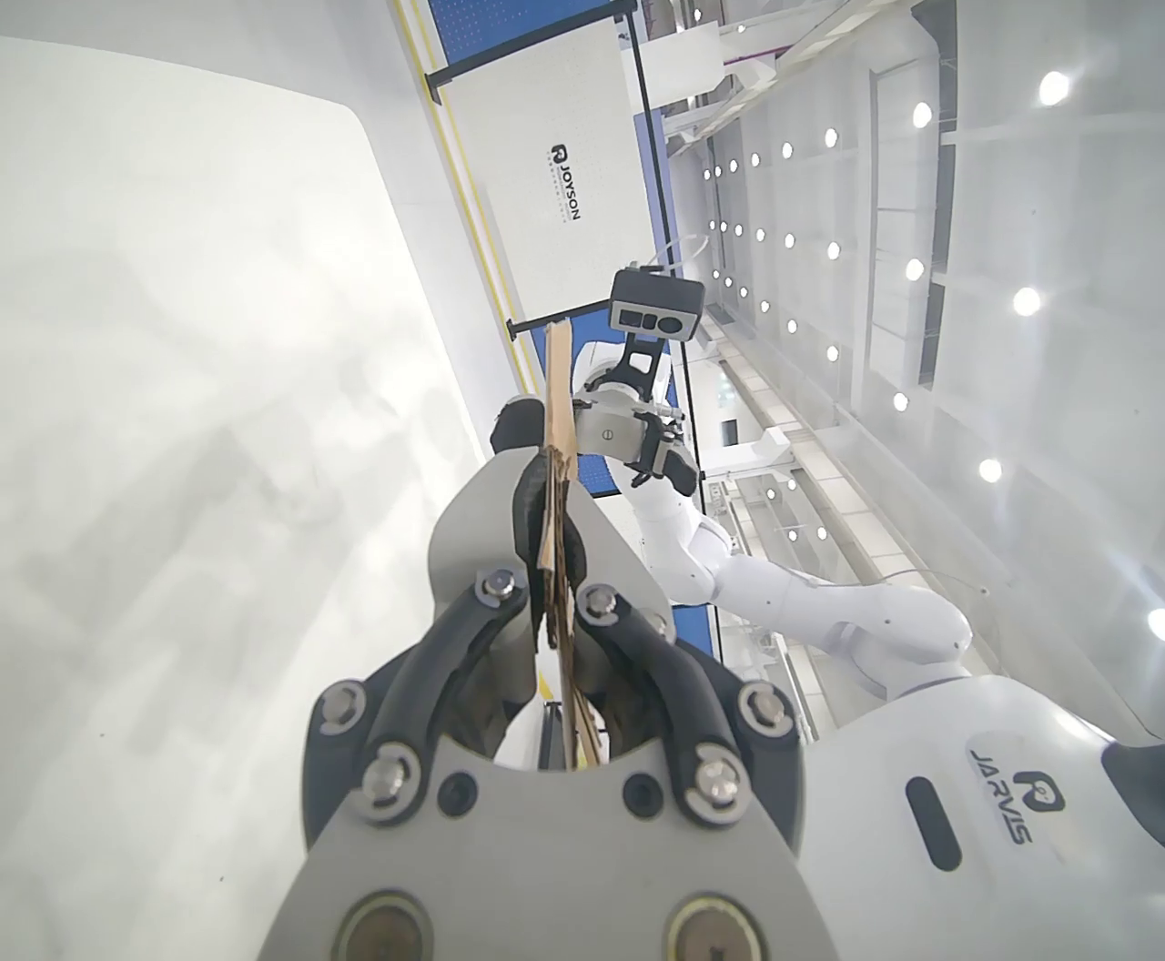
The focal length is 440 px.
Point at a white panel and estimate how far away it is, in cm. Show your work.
Position in the image: (548, 183)
Edges: (484, 197), (637, 147)
Span in pixels = √((637 − 484)² + (197 − 147)²) = 161 px
True span ≈ 95.5 cm
Depth = focal length × true span / span in pixels = 440 × 95.5 / 161 = 261.0 cm
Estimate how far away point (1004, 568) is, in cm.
372.4
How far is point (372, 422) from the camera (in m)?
0.441
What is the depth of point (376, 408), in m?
0.451
